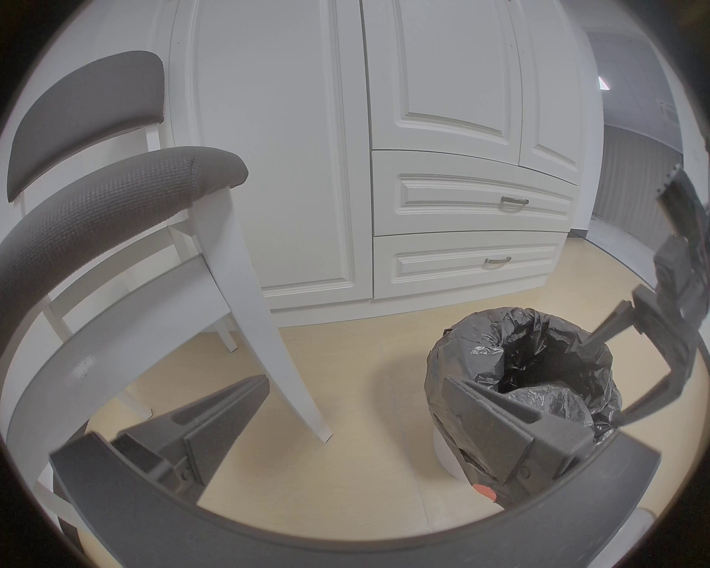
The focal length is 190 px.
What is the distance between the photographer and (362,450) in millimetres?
289

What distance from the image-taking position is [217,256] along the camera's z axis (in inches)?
3.63

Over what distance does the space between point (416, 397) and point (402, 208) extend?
42.0 cm

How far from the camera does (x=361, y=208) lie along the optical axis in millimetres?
388

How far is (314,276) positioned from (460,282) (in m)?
0.43

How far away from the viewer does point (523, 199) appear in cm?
39.1

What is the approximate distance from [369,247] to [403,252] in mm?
89

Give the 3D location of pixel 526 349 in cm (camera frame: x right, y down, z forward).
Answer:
(25.3, 9.5, 21.3)

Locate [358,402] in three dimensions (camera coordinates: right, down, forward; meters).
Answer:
(0.010, 0.253, 0.375)

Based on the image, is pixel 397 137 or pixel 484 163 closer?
pixel 397 137

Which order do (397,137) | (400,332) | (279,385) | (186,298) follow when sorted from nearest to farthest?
(186,298) → (279,385) → (397,137) → (400,332)

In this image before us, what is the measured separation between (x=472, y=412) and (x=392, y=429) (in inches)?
13.90

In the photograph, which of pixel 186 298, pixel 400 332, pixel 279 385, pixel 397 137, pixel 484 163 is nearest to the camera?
pixel 186 298

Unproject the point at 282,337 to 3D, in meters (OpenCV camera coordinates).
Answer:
(-0.211, 0.154, 0.535)

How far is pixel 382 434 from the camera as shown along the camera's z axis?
31.4 centimetres

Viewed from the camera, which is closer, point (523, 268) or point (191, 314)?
point (191, 314)

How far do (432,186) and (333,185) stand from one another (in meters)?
0.21

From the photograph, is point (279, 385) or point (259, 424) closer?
point (279, 385)

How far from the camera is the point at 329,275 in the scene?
47.3 cm

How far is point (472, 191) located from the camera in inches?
15.12

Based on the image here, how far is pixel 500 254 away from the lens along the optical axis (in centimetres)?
49.9

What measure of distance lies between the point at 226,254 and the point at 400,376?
0.44m

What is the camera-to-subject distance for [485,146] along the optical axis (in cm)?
32.5
